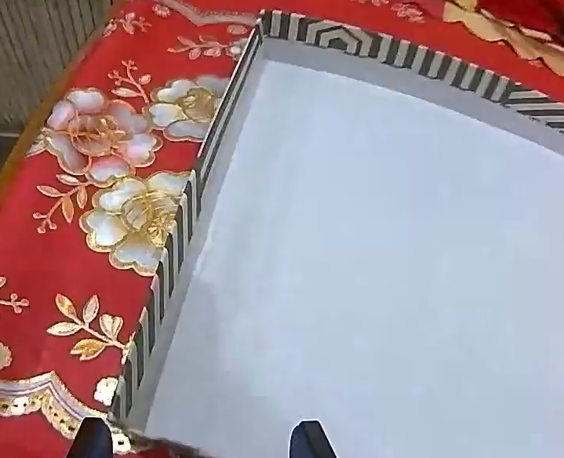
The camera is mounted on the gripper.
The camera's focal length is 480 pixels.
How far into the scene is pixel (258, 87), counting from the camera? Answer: 0.263 m
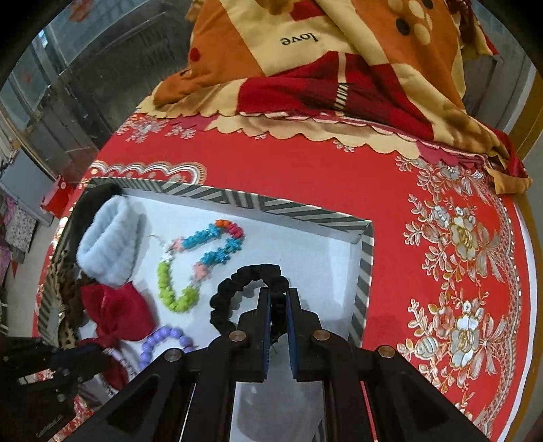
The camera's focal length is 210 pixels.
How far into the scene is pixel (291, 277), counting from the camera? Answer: 0.155 m
